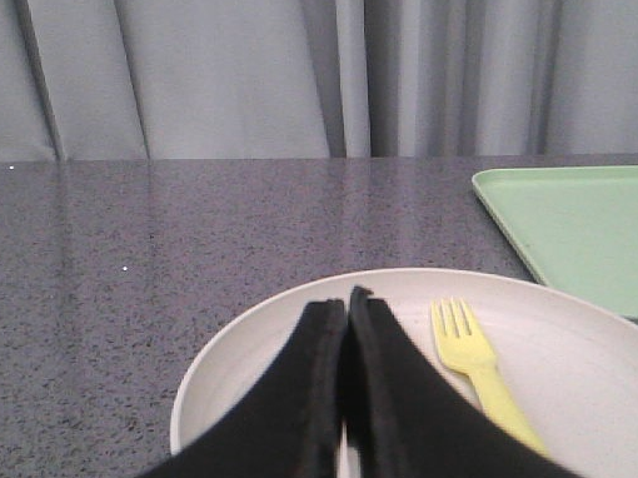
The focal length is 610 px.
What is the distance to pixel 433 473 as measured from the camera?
6.4cm

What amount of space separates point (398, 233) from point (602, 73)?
1.084 ft

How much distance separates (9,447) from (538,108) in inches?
22.85

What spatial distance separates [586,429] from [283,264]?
0.211m

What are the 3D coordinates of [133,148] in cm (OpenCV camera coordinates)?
(-19.7, -9.7, 65.7)

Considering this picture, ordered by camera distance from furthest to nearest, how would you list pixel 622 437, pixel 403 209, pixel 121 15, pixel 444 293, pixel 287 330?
pixel 121 15 > pixel 403 209 > pixel 444 293 > pixel 287 330 > pixel 622 437

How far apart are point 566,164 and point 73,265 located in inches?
18.38

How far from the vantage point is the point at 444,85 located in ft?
2.116

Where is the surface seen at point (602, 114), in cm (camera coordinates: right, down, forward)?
(29.8, -13.1, 63.0)

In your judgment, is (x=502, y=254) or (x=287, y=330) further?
(x=502, y=254)

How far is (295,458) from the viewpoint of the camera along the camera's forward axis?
0.223ft

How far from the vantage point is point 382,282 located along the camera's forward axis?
325 millimetres

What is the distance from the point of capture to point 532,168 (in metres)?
0.600

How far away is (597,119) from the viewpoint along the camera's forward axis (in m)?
0.634

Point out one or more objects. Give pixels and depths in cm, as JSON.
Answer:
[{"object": "plate", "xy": [594, 388], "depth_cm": 26.8}, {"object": "yellow fork", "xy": [481, 366], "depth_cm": 28.0}]

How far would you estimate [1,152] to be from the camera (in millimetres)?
659

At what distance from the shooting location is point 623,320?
27.4 cm

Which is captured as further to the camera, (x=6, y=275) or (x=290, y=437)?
(x=6, y=275)
